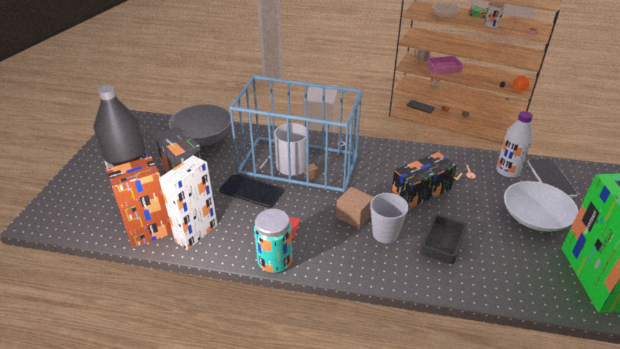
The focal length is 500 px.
Tell me which of the box at (354, 207) and the spot at pixel (267, 230) is more distant from the lens. Tell me briefly.
=> The box at (354, 207) is deeper.
Tell me which of the spot at pixel (176, 149) and the phone at (551, 175) is more distant from the lens. Tell me briefly.
=> The phone at (551, 175) is deeper.
The spot at pixel (248, 172) is how far from the camera in millimetres? No need to be exact. Tell me briefly.
=> 1260 millimetres, roughly.
Estimate the camera's range to the bottle at (515, 146). In millimetres, please. No need to be exact. Tell me briefly.
=> Around 1200 millimetres.
